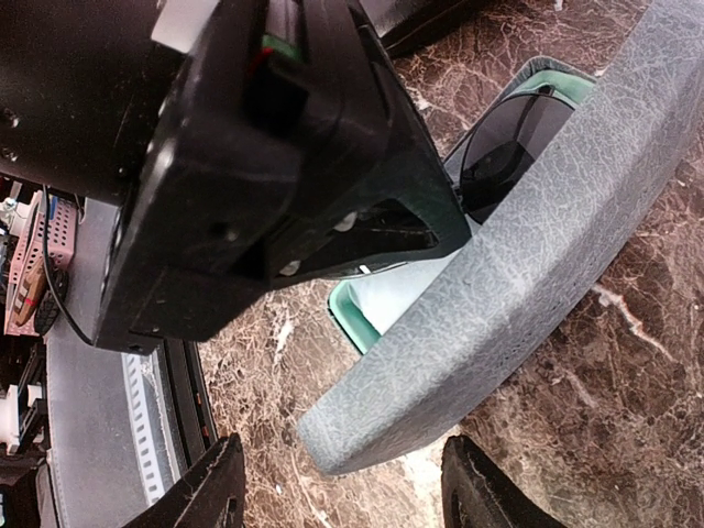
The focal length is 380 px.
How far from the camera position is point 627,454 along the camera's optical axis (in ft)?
0.326

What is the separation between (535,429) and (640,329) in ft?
0.184

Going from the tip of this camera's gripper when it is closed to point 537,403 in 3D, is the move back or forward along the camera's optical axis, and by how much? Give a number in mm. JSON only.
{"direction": "forward", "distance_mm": 33}

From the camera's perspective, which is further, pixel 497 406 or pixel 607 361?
pixel 497 406

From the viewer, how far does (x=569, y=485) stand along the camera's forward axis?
0.109 m

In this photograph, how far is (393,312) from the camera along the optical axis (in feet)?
0.536

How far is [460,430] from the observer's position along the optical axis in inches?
5.56

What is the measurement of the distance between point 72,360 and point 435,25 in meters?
0.579

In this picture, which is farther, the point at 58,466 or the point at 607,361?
the point at 58,466

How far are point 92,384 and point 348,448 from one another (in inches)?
16.77

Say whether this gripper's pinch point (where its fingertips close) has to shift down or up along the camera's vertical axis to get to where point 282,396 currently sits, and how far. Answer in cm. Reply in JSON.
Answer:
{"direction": "down", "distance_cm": 2.2}

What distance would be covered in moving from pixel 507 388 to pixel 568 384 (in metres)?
0.025

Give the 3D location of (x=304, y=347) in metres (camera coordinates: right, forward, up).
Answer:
(-0.020, 0.200, -0.044)

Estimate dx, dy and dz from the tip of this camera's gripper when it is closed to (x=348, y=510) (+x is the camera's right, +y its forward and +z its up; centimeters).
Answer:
(0.3, 6.5, -6.9)

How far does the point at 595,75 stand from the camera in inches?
5.43

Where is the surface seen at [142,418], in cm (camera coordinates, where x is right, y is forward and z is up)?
(-17.5, 28.1, -13.5)

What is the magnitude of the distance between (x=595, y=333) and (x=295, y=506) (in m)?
0.171

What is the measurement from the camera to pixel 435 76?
0.639 feet

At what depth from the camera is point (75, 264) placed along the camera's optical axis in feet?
1.706

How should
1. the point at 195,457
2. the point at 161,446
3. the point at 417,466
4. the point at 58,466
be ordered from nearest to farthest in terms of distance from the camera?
1. the point at 417,466
2. the point at 195,457
3. the point at 161,446
4. the point at 58,466

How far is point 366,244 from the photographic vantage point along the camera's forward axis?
0.355ft

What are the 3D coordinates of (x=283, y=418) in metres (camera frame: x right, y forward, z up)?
(-0.032, 0.196, -0.085)

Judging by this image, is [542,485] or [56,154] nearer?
[56,154]

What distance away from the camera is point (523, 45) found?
16.5 centimetres

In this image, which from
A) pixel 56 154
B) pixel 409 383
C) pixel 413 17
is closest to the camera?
pixel 56 154

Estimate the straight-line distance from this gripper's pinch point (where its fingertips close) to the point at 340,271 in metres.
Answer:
0.052

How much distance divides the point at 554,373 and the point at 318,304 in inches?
4.84
